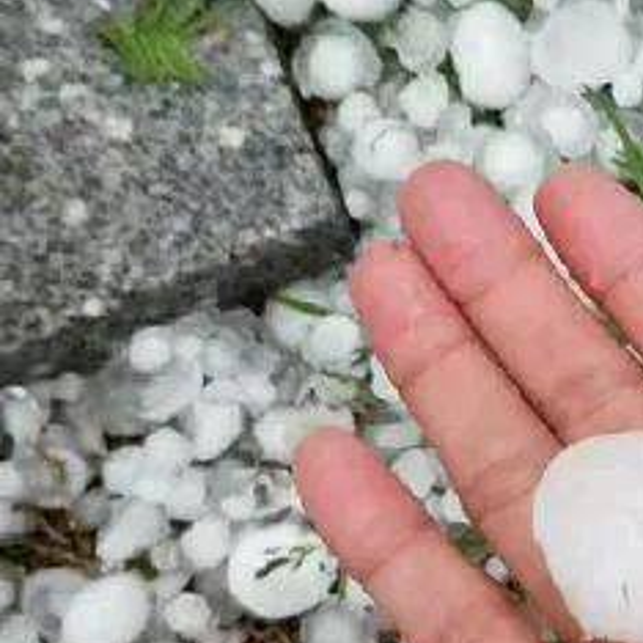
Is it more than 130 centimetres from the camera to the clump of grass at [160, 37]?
No.
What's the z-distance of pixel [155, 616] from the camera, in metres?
I'd estimate 0.556 metres.
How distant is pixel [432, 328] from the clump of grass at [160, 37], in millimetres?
About 113 millimetres.
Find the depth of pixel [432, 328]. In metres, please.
It's 0.495 metres away.
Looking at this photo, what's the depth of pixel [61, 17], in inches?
It's about 22.3 inches away.
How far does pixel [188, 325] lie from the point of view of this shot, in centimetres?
About 57.0 centimetres from the camera.
